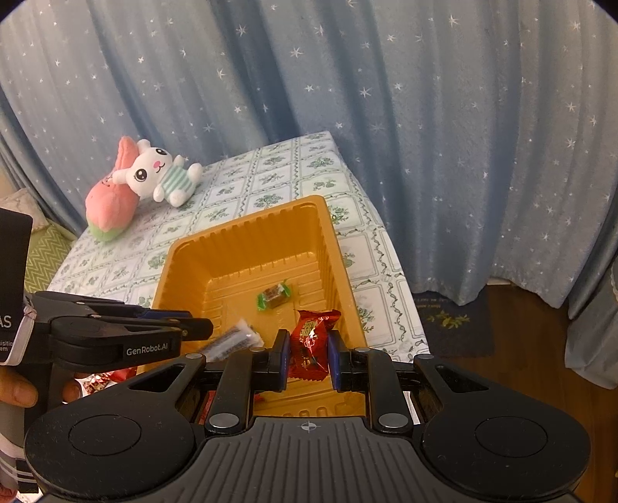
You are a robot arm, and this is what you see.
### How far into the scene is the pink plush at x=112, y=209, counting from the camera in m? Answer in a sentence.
The pink plush at x=112, y=209 sits about 0.505 m away.

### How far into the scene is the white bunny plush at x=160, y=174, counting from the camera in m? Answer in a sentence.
The white bunny plush at x=160, y=174 sits about 0.541 m away.

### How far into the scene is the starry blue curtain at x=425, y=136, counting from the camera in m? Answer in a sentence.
The starry blue curtain at x=425, y=136 sits about 0.661 m away.

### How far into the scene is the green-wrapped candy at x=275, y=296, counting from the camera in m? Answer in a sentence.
The green-wrapped candy at x=275, y=296 sits about 0.320 m away.

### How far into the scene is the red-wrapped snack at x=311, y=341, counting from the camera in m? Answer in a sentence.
The red-wrapped snack at x=311, y=341 sits about 0.131 m away.

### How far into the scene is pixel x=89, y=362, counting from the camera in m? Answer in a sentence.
Pixel x=89, y=362 sits about 0.109 m away.

